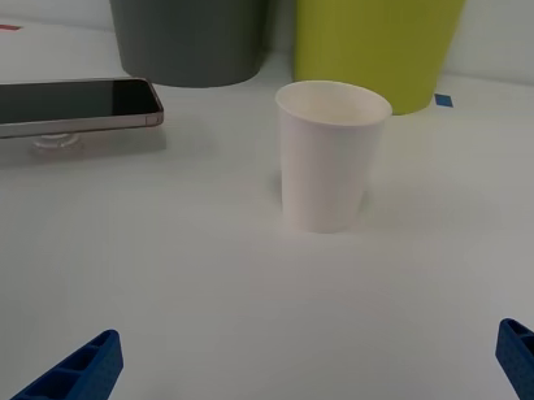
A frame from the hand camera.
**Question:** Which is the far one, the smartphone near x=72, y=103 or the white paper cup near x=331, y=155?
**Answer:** The smartphone

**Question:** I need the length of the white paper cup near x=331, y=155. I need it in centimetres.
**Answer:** 9.9 centimetres

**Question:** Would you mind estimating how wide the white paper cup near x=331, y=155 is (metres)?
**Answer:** 0.059 metres

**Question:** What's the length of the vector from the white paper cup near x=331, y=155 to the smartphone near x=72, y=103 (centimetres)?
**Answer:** 21.2 centimetres

